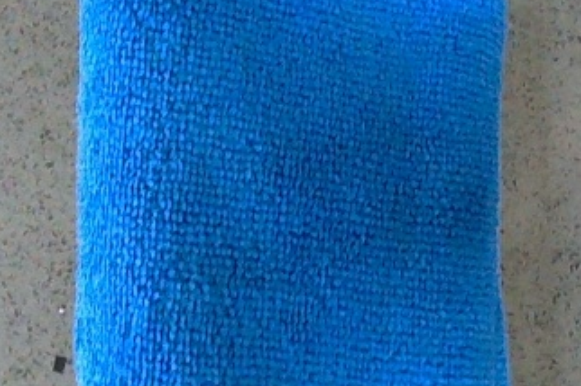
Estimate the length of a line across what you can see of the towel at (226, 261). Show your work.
Physical span ≈ 9.4 cm
Opposite edges: (78, 267), (496, 251)
Apparent span = √((496 − 78)² + (267 − 251)²) = 418 px
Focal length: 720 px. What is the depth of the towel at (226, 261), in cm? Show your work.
Distance from the camera = focal length × physical span / apparent span = 720 × 9.4 / 418 = 16.2 cm
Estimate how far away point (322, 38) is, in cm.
16.4
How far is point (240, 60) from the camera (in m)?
0.156
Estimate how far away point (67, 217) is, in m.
0.325
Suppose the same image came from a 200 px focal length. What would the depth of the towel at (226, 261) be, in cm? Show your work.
Distance from the camera = focal length × physical span / apparent span = 200 × 9.4 / 418 = 4.5 cm
